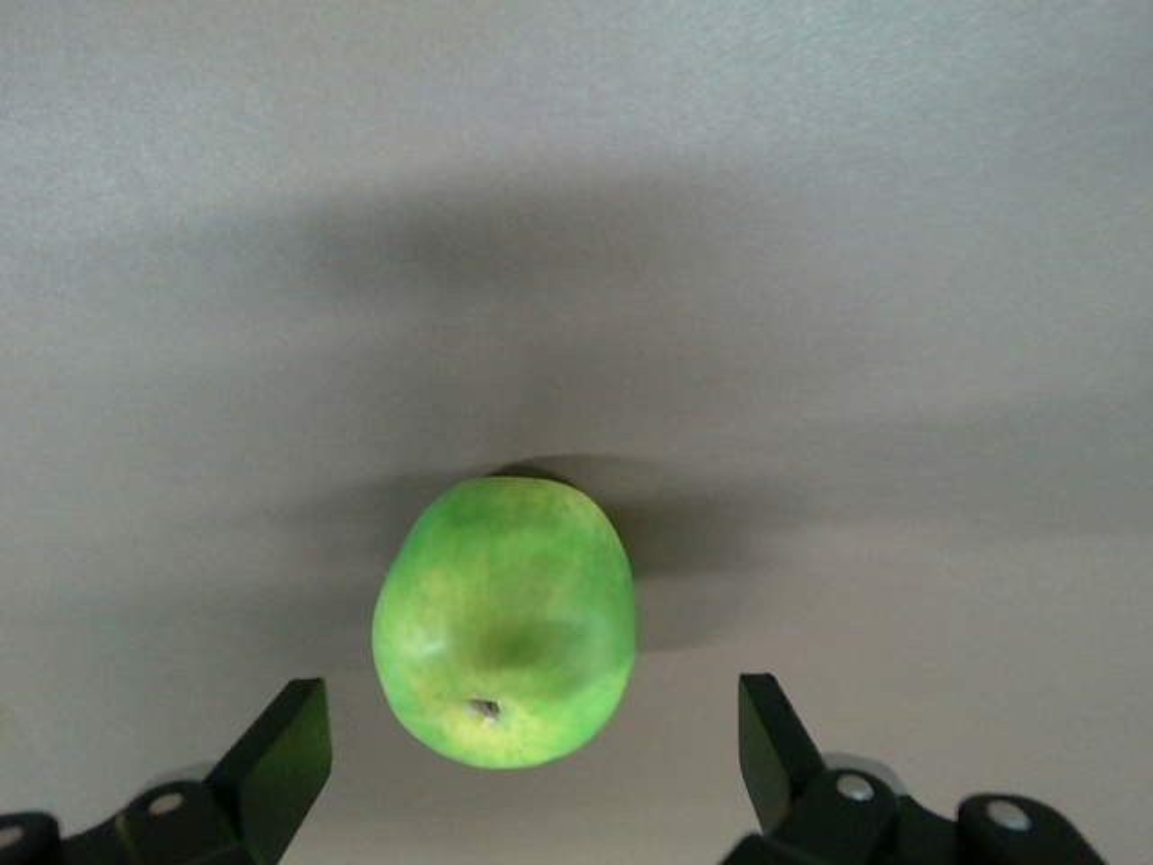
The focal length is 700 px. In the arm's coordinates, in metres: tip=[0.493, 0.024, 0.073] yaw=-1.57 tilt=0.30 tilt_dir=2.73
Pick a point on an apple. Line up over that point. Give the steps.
Apple: pixel (507, 611)
Where the gripper would land: (544, 649)
Error right in the image ~ -0.010 m
Error up in the image ~ 0.008 m
Image right, in the arm's axes = (cos(yaw), sin(yaw)) = (cos(-1.57), sin(-1.57)) = (0.001, -1.000)
Image up, in the arm's axes = (-sin(yaw), cos(yaw)) = (1.000, 0.001)
Move = error right * image right + error up * image up = -0.010 * (0.001, -1.000) + 0.008 * (1.000, 0.001) = (0.008, 0.010) m
Goal = tip + move = (0.493, 0.024) + (0.008, 0.010) = (0.501, 0.034) m
Distance to move = sqrt(0.008**2 + 0.010**2) = 0.013 m
Lined up to begin with (within 0.02 m)? 0.013 < 0.02, so yes
